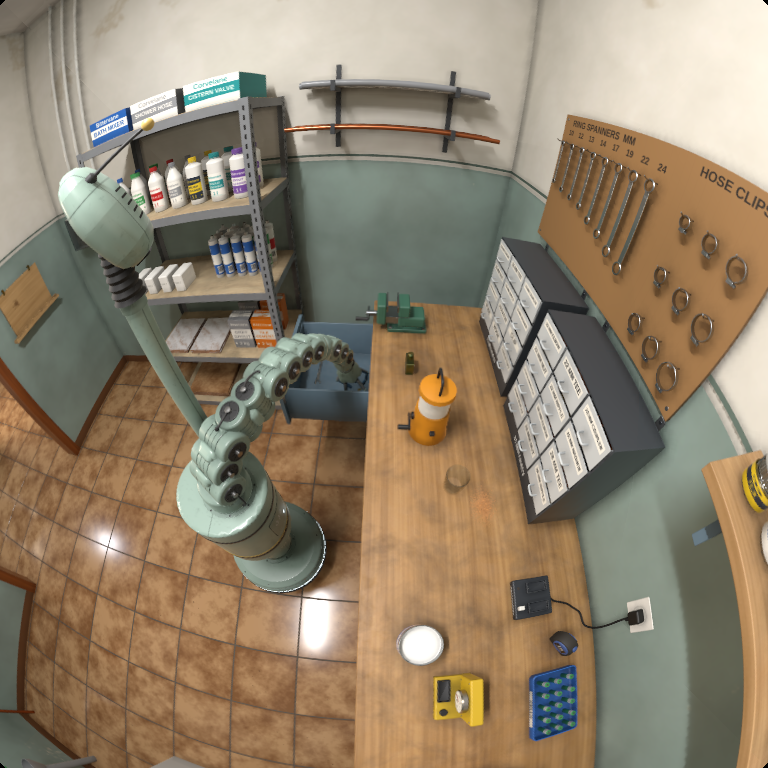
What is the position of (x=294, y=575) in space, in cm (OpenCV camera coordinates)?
(-38.6, 82.6, 119.9)

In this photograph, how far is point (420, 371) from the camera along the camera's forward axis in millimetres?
1178

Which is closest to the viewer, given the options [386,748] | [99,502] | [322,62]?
[386,748]

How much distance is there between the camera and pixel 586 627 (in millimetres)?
588

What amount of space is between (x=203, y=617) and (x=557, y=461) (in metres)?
1.764

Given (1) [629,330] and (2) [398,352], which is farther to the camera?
(2) [398,352]

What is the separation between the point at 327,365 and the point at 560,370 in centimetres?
110.6

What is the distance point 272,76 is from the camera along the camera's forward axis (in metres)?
0.936

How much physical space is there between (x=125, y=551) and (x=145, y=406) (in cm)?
112.4

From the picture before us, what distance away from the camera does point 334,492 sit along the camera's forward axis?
174.7 cm

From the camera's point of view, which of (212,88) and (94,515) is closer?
(212,88)

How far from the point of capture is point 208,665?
1020mm

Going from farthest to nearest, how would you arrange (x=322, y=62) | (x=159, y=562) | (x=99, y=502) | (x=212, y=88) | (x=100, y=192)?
(x=99, y=502) → (x=159, y=562) → (x=322, y=62) → (x=212, y=88) → (x=100, y=192)

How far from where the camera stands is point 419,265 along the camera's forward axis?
5.712ft

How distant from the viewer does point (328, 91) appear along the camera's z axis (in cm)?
102.3

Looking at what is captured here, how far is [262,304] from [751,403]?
197.7 centimetres

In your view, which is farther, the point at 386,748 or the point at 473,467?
the point at 473,467

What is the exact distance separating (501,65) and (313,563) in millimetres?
2381

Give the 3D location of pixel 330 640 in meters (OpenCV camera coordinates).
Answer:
(-0.257, 1.233, 1.210)

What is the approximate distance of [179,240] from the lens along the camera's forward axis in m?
1.551

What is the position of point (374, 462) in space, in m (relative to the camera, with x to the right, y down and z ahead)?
(-0.028, 0.229, 0.931)

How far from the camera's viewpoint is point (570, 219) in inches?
33.35

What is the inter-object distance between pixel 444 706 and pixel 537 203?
5.453 ft
